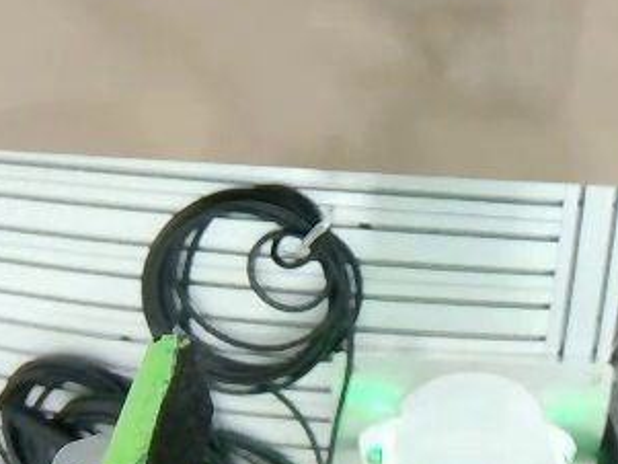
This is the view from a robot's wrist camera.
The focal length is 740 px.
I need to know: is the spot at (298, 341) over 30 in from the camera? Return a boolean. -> False
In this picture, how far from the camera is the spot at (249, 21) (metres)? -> 0.427 m
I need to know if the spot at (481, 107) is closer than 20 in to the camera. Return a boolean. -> True
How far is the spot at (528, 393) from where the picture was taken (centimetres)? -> 61.6 cm
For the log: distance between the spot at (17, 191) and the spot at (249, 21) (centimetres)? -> 31.4 cm
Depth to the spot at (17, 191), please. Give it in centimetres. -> 62.9 cm
